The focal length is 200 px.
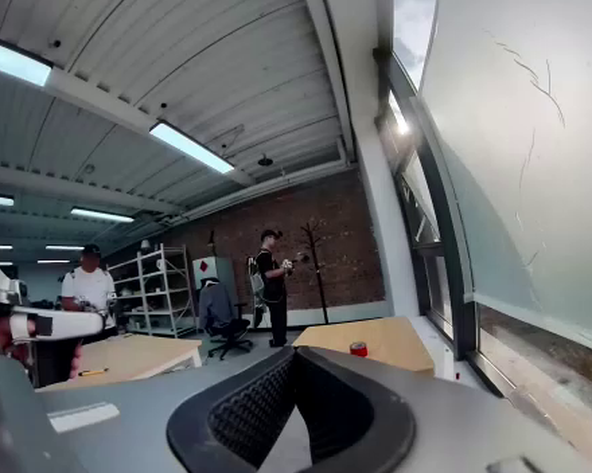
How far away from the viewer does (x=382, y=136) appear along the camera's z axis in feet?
6.701

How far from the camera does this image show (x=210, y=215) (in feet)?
13.523

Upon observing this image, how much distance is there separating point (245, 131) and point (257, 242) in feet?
6.429

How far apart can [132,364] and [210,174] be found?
313.7cm

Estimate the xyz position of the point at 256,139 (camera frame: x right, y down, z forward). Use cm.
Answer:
(-54.3, -134.7, 265.0)

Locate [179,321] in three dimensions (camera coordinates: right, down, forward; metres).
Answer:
(-2.739, 1.980, 4.158)

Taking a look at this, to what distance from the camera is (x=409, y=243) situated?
189.3cm

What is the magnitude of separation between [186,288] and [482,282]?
15.762 feet

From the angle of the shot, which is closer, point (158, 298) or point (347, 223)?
point (347, 223)

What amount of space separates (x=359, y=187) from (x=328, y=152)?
0.809 meters

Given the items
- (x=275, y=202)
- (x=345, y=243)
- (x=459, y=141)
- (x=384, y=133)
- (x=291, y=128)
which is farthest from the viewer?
(x=275, y=202)

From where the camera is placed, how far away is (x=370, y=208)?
284.4 centimetres

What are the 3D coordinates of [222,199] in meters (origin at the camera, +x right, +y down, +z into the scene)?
(-1.310, -0.671, 3.515)

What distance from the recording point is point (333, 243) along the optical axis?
3283 millimetres

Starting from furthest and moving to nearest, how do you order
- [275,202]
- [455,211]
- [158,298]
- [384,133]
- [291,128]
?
[158,298] > [275,202] > [291,128] > [384,133] > [455,211]

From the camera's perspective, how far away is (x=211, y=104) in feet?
6.072

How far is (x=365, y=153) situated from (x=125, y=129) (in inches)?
106.60

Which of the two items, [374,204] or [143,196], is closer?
[374,204]

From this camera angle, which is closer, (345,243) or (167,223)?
(345,243)

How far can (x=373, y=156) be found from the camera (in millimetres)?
2081

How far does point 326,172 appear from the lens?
3.233 metres

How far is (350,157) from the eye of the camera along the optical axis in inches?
125.15

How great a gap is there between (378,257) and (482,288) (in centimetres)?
224.5
